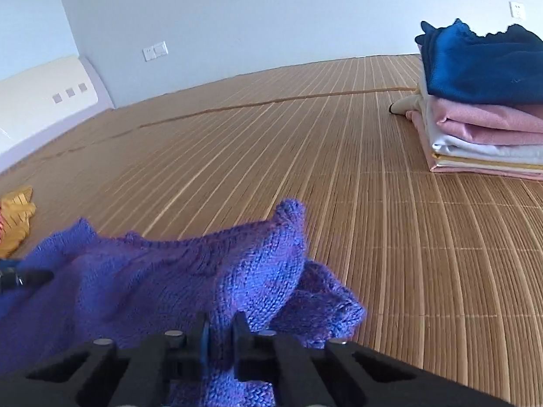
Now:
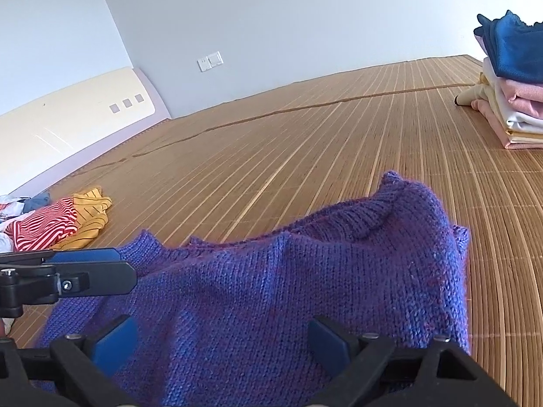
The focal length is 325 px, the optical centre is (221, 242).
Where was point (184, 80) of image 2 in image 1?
[128, 70]
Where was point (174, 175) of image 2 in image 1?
[95, 181]
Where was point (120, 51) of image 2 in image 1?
[67, 39]
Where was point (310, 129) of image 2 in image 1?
[233, 134]
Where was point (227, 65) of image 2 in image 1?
[171, 55]
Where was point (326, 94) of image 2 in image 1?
[263, 91]
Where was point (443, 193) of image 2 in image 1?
[344, 227]
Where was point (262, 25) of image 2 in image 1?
[210, 16]
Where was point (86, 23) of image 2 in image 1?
[35, 10]
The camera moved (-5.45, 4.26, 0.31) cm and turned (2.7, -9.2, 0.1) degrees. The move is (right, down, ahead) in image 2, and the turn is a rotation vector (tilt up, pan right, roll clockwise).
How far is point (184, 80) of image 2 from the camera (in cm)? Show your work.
Match in image 1: (128, 70)
Lens distortion: too large to triangulate
Estimated depth: about 196.8 cm
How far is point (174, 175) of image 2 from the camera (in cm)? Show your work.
Match in image 1: (95, 181)
Lens distortion: too large to triangulate
Estimated depth: about 62.3 cm
